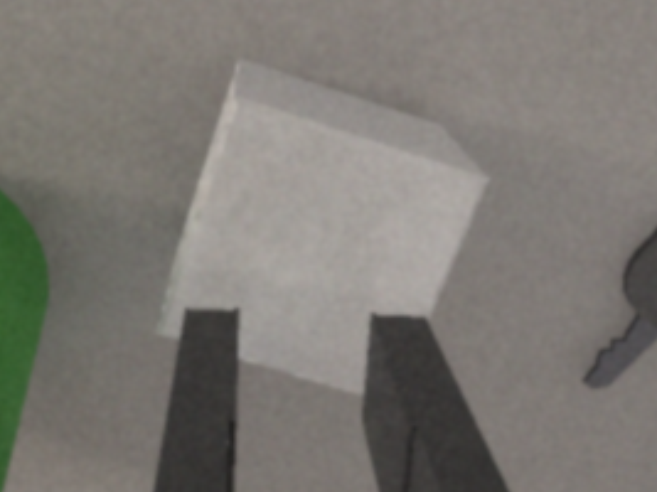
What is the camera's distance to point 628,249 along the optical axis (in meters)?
0.19

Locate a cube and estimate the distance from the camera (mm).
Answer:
(318, 222), 140 mm

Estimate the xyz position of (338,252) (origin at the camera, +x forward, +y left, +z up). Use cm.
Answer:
(14.2, -0.1, -0.1)

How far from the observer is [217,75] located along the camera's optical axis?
0.566 feet

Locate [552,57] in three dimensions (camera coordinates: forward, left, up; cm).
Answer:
(17.7, -4.5, 3.8)

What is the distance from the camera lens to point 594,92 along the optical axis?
18.0cm

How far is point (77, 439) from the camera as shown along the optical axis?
0.20 meters

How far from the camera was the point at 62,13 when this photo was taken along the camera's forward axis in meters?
0.17

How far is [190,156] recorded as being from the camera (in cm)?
17.8

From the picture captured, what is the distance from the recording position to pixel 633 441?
21.0 centimetres

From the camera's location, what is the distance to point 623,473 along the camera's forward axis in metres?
0.21
